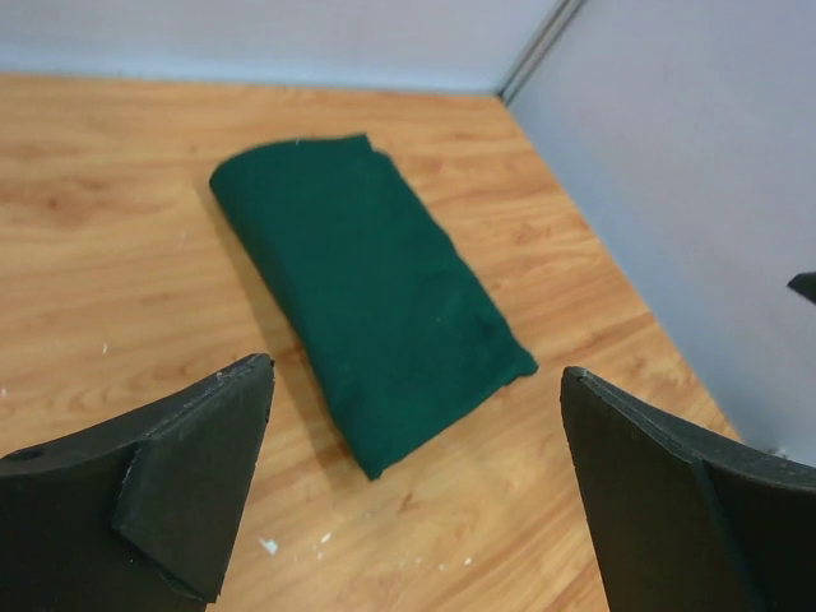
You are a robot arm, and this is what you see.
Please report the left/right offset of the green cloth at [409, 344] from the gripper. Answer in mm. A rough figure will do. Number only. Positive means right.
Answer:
-8
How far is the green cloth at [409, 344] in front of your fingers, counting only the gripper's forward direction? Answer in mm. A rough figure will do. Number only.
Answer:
172
